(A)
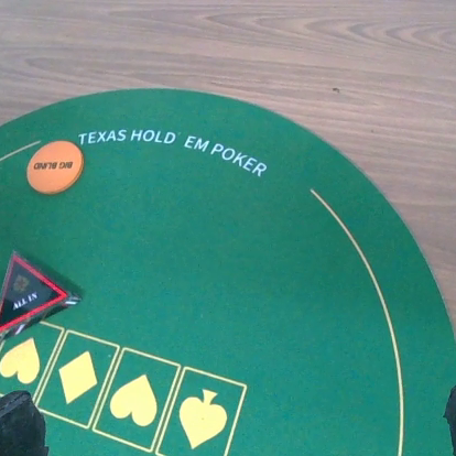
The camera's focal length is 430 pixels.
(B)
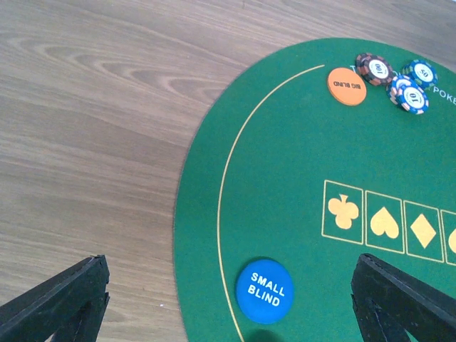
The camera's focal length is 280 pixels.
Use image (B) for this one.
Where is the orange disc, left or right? right
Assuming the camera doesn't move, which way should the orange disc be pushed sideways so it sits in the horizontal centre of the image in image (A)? right
